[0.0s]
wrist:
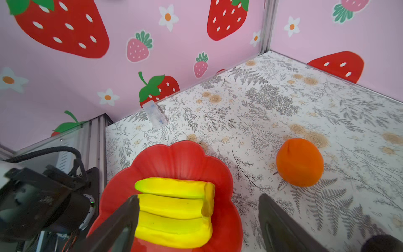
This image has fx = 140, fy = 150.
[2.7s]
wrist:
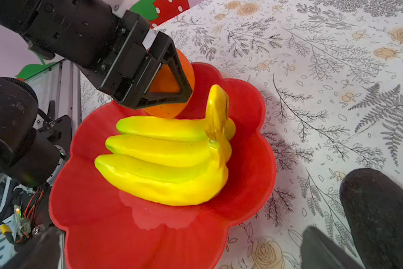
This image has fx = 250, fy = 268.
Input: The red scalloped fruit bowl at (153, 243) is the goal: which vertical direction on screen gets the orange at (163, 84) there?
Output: Down.
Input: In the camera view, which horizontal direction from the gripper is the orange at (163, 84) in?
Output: Left.
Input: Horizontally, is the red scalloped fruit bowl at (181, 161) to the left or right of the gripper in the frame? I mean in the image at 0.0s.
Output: Left.
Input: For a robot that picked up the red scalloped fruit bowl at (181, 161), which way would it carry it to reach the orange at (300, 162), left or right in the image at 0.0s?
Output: Right.
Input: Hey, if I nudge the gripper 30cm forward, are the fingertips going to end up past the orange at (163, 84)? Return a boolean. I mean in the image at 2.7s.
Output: True
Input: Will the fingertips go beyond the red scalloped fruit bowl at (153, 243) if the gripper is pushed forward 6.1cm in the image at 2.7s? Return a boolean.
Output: False
